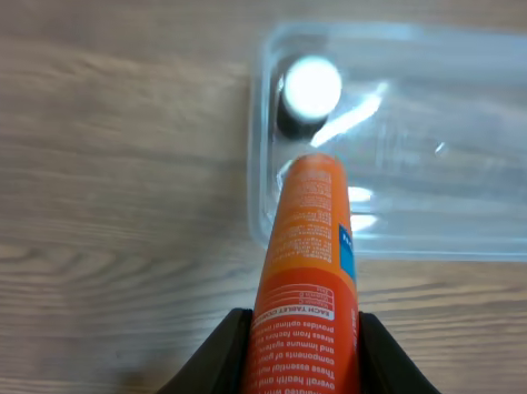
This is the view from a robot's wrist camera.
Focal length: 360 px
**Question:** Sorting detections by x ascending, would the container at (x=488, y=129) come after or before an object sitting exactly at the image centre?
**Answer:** after

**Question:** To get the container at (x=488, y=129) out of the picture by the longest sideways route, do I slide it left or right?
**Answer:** left

